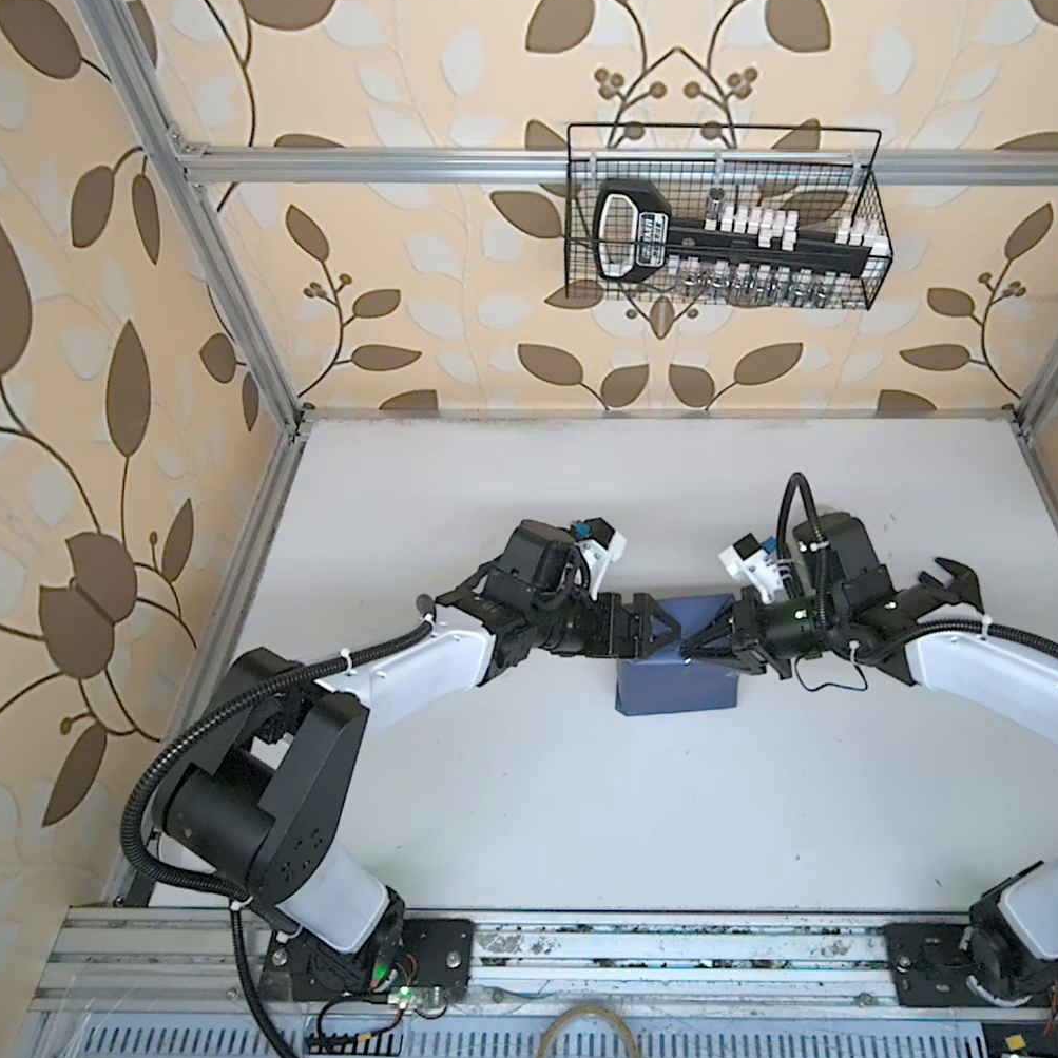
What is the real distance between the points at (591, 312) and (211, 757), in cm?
80.0
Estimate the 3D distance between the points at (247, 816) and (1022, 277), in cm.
109.8
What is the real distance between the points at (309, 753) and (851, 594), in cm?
46.7
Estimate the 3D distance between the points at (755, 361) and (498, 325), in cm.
39.1
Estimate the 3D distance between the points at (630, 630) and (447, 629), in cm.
22.4
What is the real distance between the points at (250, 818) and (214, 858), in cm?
3.0
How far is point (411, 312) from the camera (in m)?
1.115
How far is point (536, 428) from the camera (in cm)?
121.3
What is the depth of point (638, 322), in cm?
113.2
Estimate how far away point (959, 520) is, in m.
1.095
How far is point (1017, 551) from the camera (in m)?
1.065
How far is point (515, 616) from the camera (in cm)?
68.1
